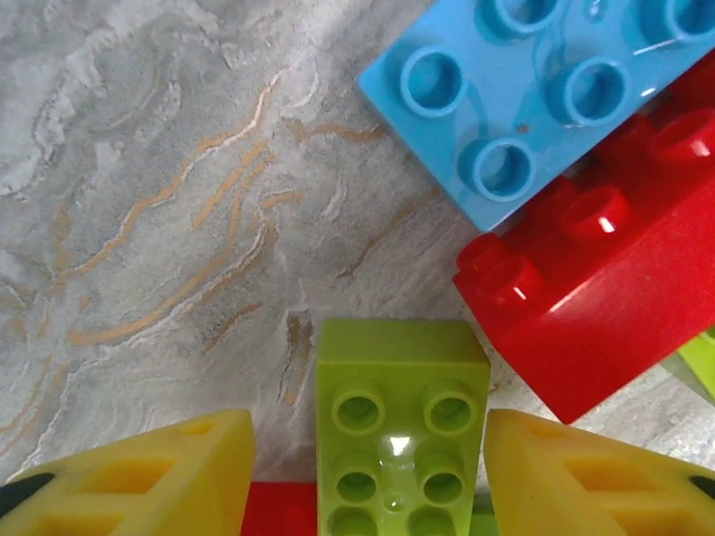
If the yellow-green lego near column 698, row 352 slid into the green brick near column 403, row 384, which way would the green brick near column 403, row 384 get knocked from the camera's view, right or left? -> left
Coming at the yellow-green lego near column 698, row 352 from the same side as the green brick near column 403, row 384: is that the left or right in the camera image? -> left
